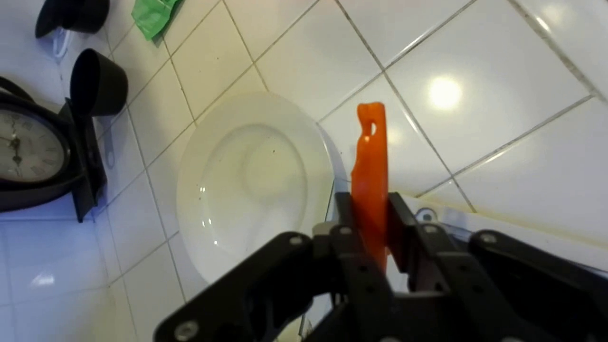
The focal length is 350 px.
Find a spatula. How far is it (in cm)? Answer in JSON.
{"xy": [372, 166], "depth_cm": 15.8}
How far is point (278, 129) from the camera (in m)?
0.347
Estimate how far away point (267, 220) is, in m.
0.353
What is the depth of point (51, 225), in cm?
49.4
